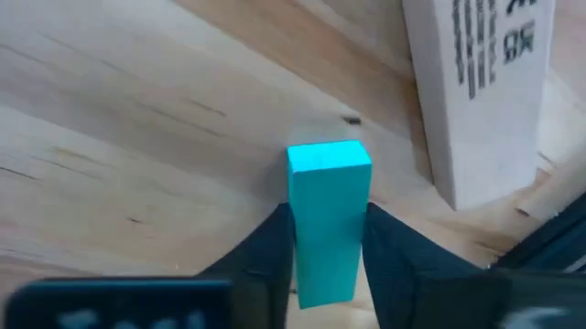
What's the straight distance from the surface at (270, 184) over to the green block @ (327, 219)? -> 23 mm.
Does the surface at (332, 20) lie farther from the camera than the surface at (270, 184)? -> No.
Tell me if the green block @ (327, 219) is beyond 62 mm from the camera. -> Yes.
